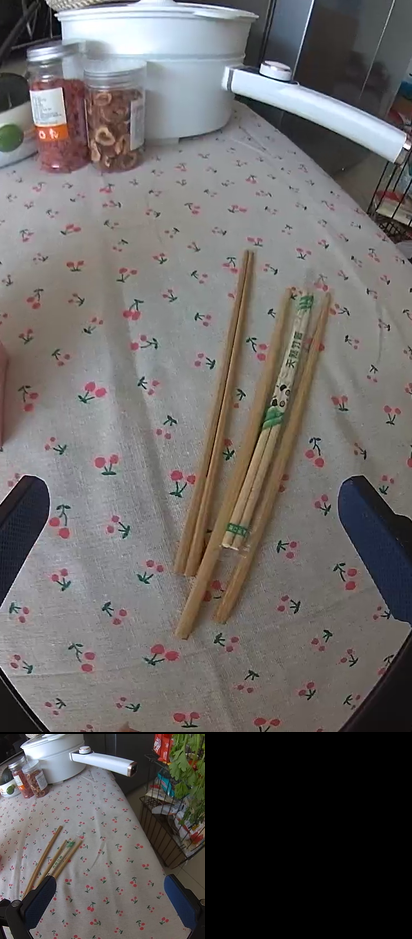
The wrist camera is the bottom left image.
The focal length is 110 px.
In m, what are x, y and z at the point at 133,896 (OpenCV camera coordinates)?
(0.052, 0.103, 0.198)

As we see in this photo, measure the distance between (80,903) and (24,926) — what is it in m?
0.166

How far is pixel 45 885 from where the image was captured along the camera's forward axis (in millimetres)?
93

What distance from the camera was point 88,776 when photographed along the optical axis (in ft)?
1.393

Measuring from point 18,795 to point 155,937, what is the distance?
0.596 m

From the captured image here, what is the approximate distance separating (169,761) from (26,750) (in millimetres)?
433

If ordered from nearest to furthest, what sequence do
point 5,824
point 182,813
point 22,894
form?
1. point 22,894
2. point 182,813
3. point 5,824

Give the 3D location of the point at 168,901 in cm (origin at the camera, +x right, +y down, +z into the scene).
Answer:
(11.6, 11.7, 18.2)

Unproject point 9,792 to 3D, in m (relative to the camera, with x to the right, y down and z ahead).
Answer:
(-0.330, -0.151, 0.335)

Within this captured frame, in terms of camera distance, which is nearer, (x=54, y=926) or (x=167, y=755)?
(x=54, y=926)

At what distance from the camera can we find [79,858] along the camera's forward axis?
0.833ft

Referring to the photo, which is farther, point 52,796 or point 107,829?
point 52,796

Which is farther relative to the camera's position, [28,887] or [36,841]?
[36,841]

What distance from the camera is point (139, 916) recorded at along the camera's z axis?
0.575 feet

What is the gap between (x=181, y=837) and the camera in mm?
342

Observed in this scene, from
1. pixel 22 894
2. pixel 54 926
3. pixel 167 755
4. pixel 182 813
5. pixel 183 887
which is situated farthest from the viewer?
pixel 182 813

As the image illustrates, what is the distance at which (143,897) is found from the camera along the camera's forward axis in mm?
194

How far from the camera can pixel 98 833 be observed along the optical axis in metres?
0.284

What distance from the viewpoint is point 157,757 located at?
30.9 cm

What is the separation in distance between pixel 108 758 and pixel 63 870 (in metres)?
0.286

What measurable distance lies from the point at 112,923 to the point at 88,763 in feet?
1.277

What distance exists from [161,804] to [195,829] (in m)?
0.168

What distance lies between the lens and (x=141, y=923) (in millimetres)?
167
